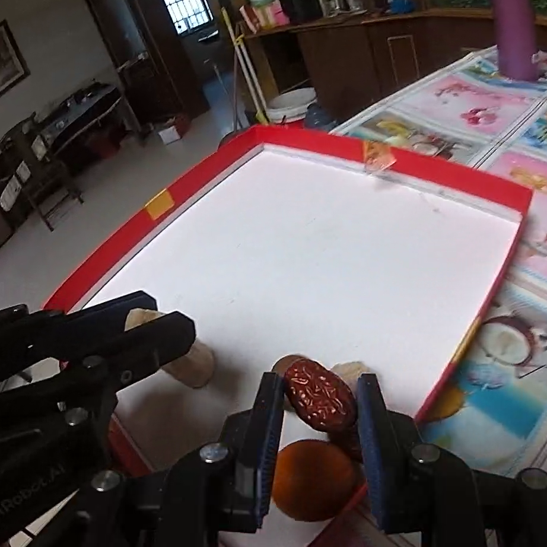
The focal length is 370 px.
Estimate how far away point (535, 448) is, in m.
0.128
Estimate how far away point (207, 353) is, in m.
0.187
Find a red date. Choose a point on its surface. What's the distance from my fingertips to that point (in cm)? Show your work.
Where the fingertips would meet: at (322, 389), depth ≈ 12.9 cm
Red date: at (321, 401), depth ≈ 11.6 cm
Forward = object depth - fingertip depth = 11.6 - 12.9 = -1.3 cm
Right of the fingertips ≈ 0.0 cm
Down from the fingertips ≈ 0.0 cm
Total distance = √(forward² + right² + down²) = √((-1.3)² + 0.0² + 0.0²) = 1.3 cm
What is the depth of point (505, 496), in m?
0.065
